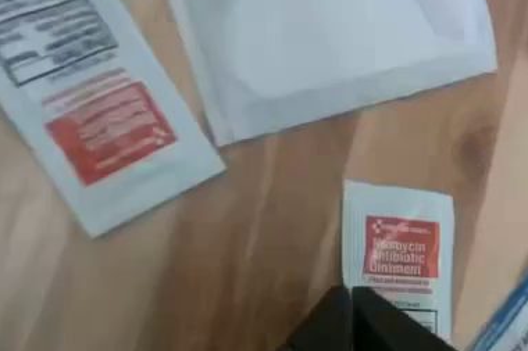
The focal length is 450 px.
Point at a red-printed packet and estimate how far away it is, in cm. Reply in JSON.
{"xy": [60, 53], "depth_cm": 9.3}
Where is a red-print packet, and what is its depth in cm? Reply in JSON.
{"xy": [396, 218], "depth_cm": 11.8}
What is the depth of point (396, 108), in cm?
12.1
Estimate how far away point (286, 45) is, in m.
0.110
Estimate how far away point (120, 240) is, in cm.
9.5
